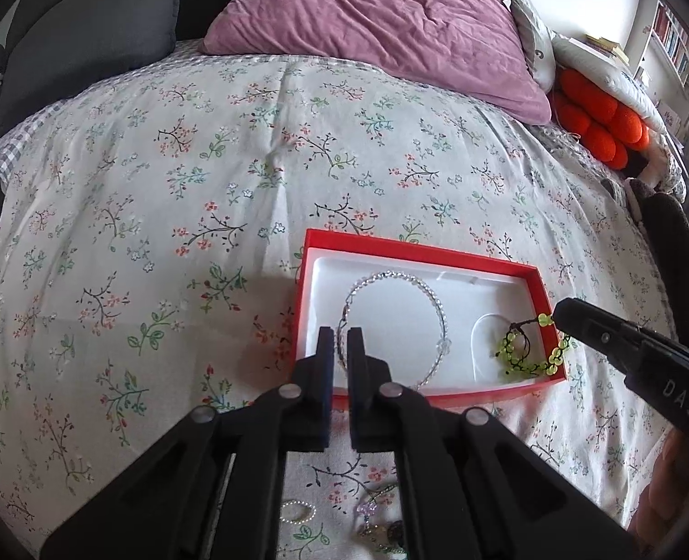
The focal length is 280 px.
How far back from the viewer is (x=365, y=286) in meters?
0.167

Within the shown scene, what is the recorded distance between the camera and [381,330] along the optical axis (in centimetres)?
15.3

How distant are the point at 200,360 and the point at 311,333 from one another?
7.5cm

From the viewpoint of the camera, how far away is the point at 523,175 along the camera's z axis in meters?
0.323

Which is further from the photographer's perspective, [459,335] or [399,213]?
[399,213]

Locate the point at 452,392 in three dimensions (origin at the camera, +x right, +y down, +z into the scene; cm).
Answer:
(5.8, 6.2, 13.6)

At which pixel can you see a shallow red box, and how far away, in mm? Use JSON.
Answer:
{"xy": [421, 253], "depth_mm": 173}

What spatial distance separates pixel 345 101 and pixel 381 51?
255 millimetres

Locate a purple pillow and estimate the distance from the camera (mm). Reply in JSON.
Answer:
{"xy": [375, 39], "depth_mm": 385}

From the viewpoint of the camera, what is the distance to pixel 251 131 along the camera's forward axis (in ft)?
0.824

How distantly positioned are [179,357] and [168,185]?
0.163 m

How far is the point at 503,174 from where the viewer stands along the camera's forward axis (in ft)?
1.042

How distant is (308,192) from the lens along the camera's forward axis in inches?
9.39

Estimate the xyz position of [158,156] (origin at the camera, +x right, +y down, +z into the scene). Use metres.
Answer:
(-0.204, -0.132, 0.235)

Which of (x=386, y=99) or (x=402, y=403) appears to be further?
(x=386, y=99)

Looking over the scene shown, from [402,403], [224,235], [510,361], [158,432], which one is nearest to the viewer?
[402,403]

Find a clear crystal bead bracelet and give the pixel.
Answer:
[393, 276]

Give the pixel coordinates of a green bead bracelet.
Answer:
(516,348)

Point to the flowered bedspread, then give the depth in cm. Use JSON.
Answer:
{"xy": [170, 185], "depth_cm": 21.3}

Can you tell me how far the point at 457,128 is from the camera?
32.5 centimetres

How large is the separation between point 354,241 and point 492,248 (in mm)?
170

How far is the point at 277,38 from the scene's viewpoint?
0.356m
